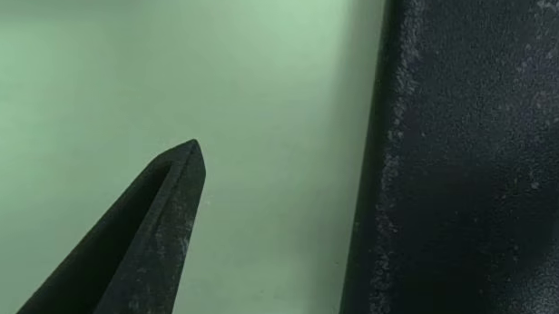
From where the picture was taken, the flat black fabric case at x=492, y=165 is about 14.3 centimeters away.
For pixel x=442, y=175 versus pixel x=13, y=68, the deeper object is pixel x=13, y=68.
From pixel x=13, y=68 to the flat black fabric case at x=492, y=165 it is 15.2 centimeters.
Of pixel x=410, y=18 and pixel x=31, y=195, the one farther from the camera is pixel x=31, y=195.
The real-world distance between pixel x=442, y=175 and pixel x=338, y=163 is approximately 4.6 centimeters.
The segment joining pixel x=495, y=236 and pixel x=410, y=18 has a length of 6.1 centimeters.
